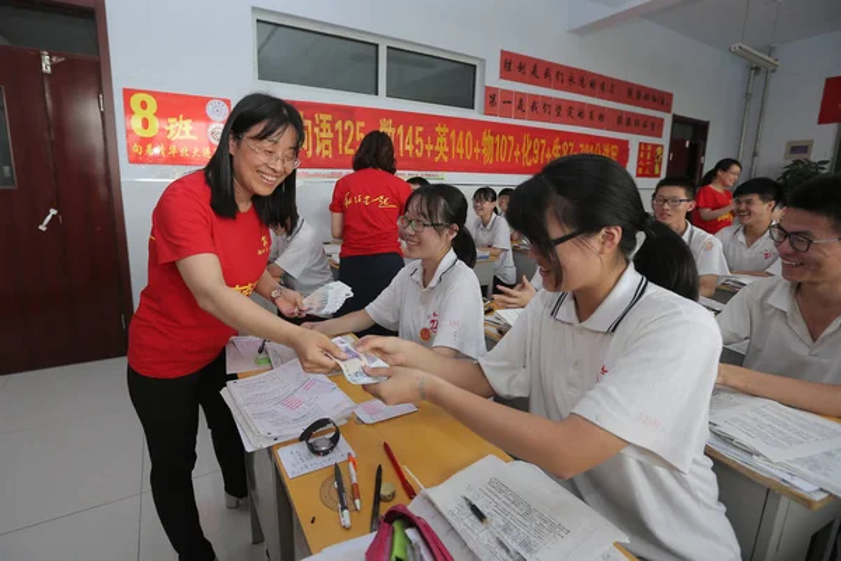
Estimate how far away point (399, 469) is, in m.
0.894
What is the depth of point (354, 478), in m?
0.874
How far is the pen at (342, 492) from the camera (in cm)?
79.8
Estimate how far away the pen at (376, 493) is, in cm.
81.0
